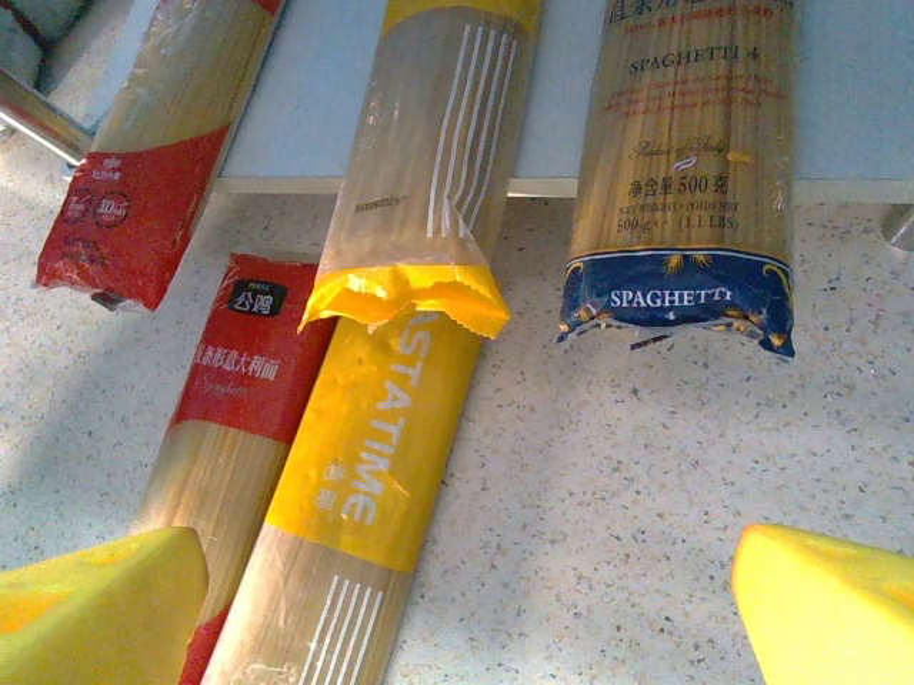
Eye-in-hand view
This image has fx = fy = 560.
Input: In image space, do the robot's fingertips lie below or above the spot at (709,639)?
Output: above
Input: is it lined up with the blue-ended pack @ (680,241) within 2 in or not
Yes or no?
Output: no
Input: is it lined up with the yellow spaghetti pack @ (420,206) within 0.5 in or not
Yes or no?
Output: no
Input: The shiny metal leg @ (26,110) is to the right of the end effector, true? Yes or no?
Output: no
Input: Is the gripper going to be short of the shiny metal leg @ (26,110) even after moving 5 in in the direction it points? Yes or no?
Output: yes
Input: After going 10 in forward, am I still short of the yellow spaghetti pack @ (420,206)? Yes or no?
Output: no
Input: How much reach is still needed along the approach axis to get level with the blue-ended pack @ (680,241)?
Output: 4.7 in
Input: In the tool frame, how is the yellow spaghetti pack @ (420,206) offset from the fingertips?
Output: left by 0.7 in, then up by 1.0 in, then forward by 6.0 in
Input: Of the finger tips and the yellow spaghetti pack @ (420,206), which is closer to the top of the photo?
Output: the yellow spaghetti pack @ (420,206)
